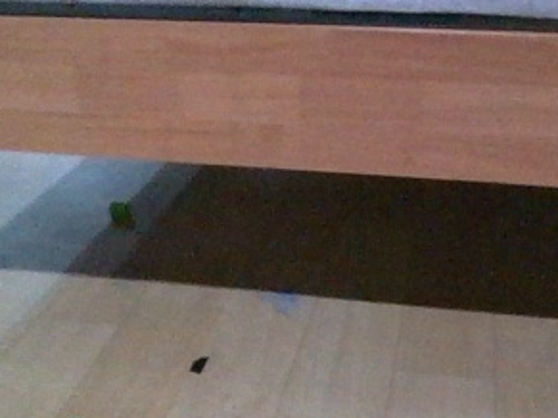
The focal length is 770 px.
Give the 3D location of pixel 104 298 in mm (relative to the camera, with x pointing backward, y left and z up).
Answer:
(-1119, 249, -130)

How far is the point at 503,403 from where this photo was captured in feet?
2.86

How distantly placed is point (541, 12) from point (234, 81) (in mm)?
343

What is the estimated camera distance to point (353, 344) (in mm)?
990

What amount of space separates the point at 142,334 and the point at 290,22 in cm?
45.4

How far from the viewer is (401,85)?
84.3 cm

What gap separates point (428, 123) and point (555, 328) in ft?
1.16

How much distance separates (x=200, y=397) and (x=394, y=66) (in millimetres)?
449

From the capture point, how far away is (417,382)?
3.009ft

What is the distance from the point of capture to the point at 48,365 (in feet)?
3.24

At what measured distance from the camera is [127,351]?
1003 mm

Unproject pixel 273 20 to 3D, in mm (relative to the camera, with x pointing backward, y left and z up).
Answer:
(-870, 5, 207)

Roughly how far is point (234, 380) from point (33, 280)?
1.304 feet

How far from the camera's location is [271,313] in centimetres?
106.2

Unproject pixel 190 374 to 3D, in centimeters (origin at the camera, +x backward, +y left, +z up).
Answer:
(-95.6, 11.0, -20.8)

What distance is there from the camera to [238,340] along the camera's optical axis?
1.01m

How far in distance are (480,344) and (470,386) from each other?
8.5cm

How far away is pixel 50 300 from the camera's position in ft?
3.68
